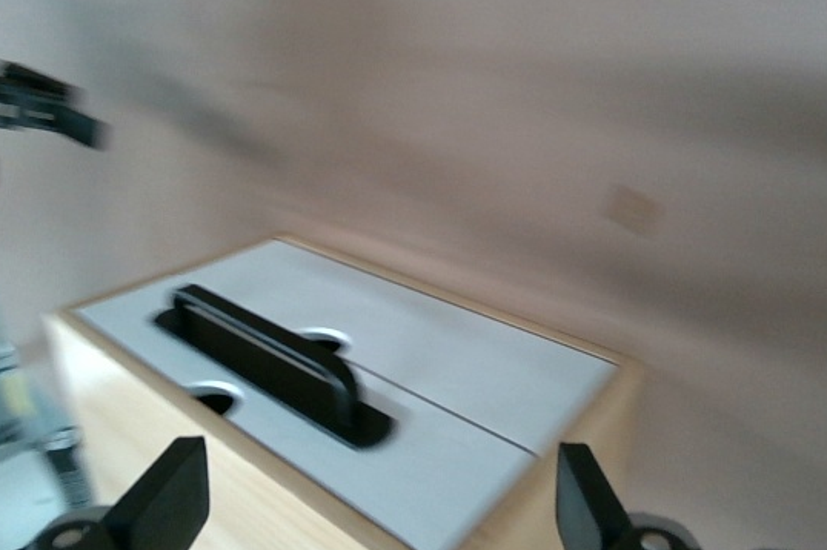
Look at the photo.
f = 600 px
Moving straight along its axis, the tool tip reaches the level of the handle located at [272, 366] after seven inches.
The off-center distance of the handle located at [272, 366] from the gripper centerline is three inches left.
